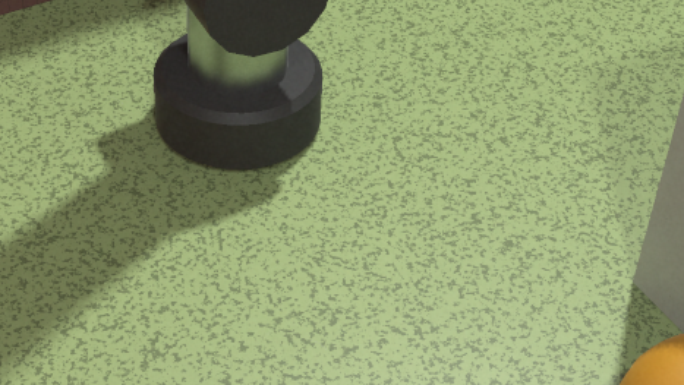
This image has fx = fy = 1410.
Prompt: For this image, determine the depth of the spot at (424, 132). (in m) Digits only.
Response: 0.715

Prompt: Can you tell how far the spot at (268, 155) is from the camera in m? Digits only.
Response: 0.679

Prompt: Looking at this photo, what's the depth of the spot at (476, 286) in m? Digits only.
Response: 0.634

